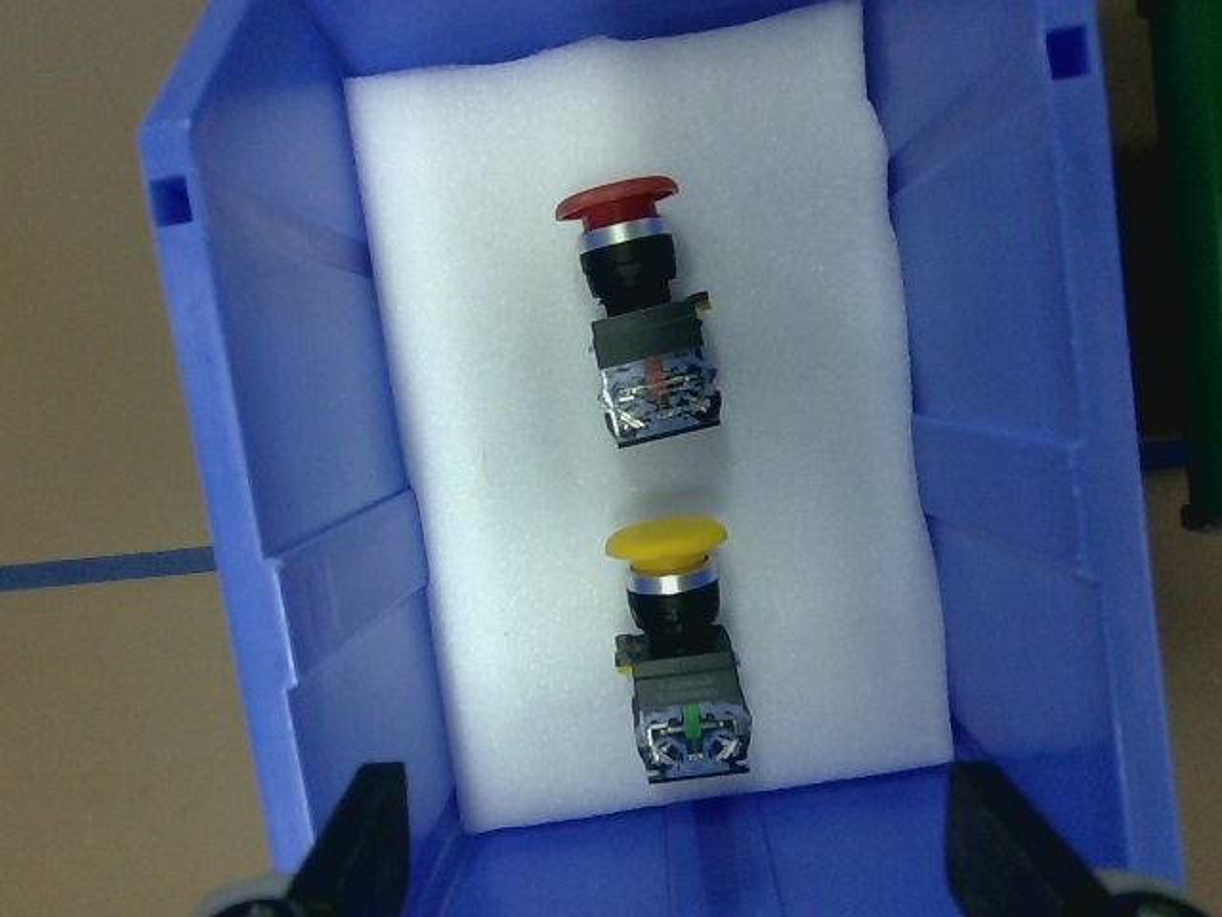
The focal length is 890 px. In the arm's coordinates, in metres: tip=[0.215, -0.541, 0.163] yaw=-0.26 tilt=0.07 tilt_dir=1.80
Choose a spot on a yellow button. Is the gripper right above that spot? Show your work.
Yellow button: pixel (673, 545)
Going straight down, the gripper lands at: (671, 628)
Offset right in the image ≈ 0.000 m
Offset up in the image ≈ 0.026 m
Image right, in the arm's axes = (cos(yaw), sin(yaw)) = (cos(-0.26), sin(-0.26)) = (0.966, -0.257)
Image up, in the arm's axes = (-sin(yaw), cos(yaw)) = (0.257, 0.966)
Move = offset right * image right + offset up * image up = 0.000 * (0.966, -0.257) + 0.026 * (0.257, 0.966) = (0.007, 0.025) m
New position = tip + move = (0.215, -0.541) + (0.007, 0.025) = (0.222, -0.516) m
Distance to move = sqrt(0.007^2 + 0.025^2) = 0.026 m
Lined up (within 0.02 m)? 0.026 >= 0.02, so no
